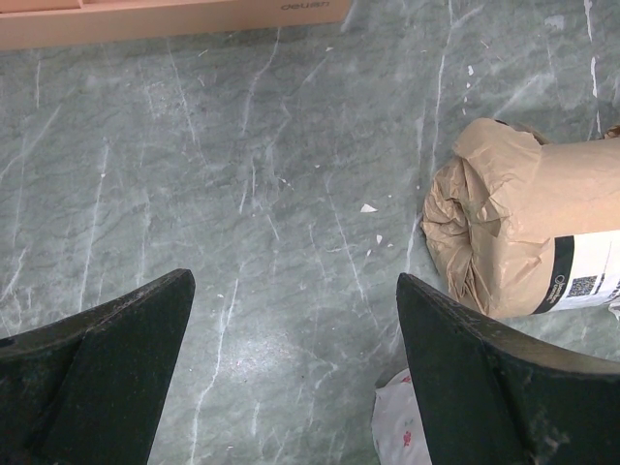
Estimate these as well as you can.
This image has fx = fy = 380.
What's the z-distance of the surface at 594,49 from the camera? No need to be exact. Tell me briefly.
About 0.29 m from the camera.
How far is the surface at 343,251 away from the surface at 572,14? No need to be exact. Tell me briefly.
The distance is about 0.25 m.
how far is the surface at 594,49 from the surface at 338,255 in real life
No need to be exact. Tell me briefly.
Looks like 0.26 m.
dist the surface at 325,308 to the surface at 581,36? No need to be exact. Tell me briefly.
approx 0.29 m
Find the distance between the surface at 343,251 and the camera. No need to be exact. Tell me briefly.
0.29 m.
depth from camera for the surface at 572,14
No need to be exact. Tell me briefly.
The depth is 0.29 m.
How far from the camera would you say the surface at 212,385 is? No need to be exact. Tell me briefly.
Maybe 0.29 m.
